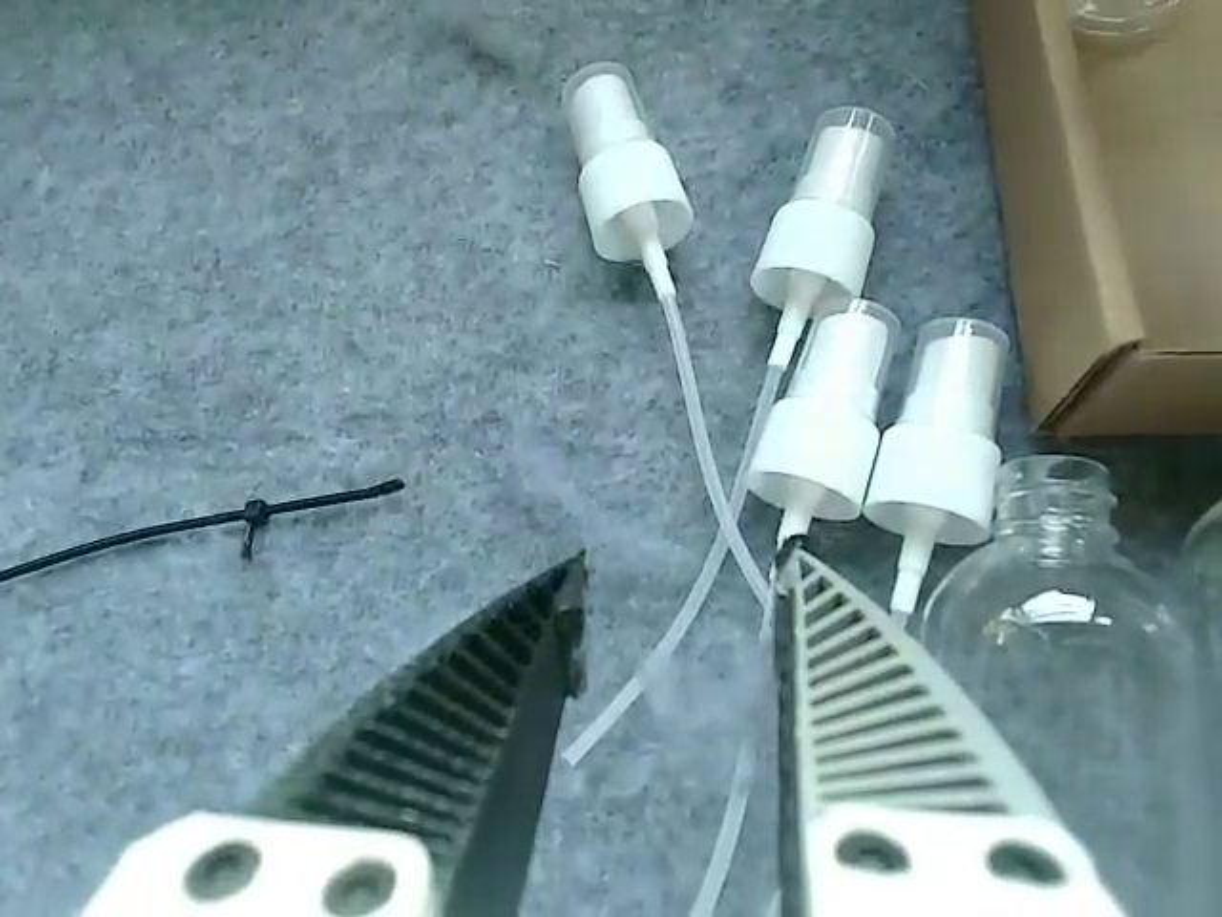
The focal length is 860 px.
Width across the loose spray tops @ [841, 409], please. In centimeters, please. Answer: roughly 1.8 centimeters
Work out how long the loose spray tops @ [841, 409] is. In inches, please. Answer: I'd say 1.8 inches.
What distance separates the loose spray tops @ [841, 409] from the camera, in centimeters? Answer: I'd estimate 16.5 centimeters.
